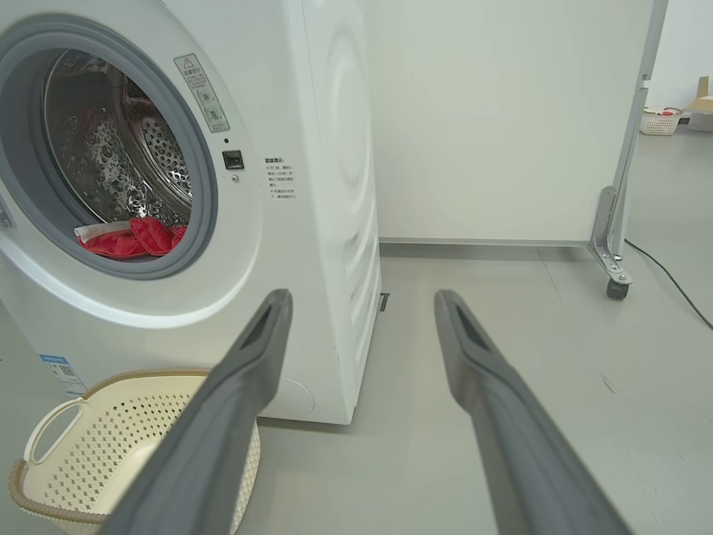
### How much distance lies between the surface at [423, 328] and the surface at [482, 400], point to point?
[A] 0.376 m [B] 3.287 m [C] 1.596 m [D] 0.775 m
D

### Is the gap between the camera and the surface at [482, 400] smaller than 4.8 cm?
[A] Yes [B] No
B

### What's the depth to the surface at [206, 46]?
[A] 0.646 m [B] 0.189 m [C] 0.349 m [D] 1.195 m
C

